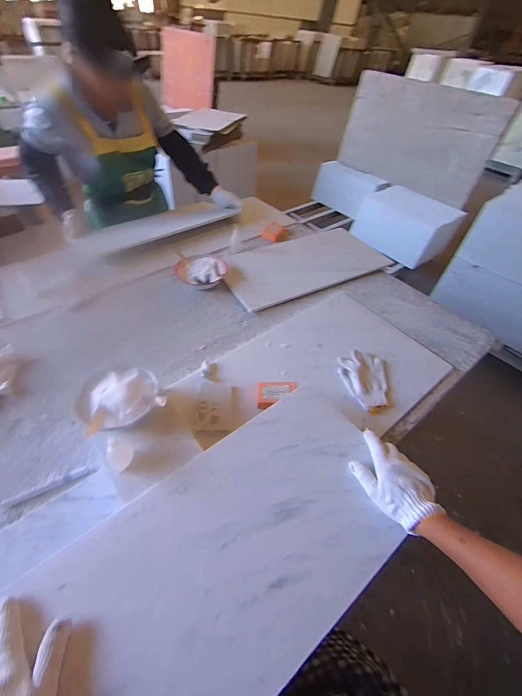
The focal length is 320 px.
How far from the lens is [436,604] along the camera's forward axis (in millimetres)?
1125

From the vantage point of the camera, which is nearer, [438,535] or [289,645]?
[289,645]

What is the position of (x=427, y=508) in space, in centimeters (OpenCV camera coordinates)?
(24.5, 23.7, 46.5)

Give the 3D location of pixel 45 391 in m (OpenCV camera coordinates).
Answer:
(-0.515, 0.104, 0.754)

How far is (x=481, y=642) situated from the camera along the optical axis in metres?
1.015

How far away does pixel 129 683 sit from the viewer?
1.218 feet

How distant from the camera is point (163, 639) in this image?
0.399 m

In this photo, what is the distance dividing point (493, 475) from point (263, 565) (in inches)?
59.13

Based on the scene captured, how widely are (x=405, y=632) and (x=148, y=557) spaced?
3.743 feet

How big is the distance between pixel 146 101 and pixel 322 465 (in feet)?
4.116

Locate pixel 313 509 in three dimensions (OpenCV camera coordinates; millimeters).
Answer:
(86, 263, 515)

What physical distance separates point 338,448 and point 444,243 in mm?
2502

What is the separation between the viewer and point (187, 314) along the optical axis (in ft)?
3.102

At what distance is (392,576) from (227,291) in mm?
1225

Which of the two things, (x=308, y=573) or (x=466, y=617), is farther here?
(x=466, y=617)

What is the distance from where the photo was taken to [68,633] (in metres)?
0.391

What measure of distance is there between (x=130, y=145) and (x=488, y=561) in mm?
1434

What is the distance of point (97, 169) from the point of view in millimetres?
1145

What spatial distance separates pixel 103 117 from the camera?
1.015m

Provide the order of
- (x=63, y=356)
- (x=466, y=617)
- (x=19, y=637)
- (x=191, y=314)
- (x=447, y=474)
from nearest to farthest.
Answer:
(x=19, y=637), (x=63, y=356), (x=191, y=314), (x=466, y=617), (x=447, y=474)

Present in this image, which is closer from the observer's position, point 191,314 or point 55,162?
point 191,314

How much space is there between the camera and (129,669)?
1.246 feet

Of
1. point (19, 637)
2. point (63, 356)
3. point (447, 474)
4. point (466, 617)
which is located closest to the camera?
point (19, 637)
